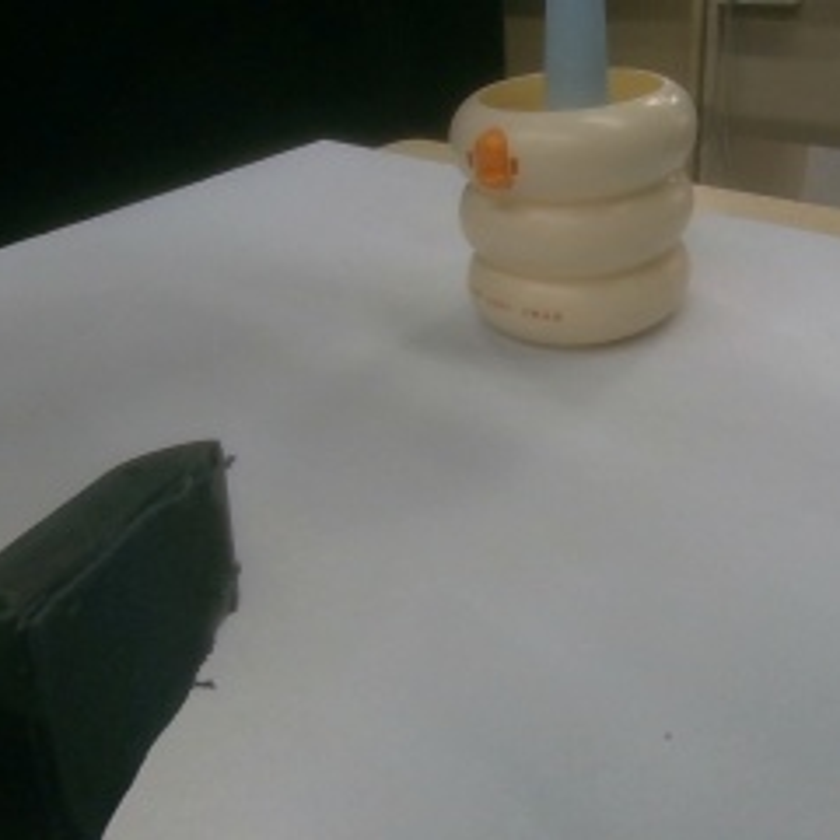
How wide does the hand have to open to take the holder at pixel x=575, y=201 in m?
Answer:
0.099
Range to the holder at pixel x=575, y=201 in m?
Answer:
0.295
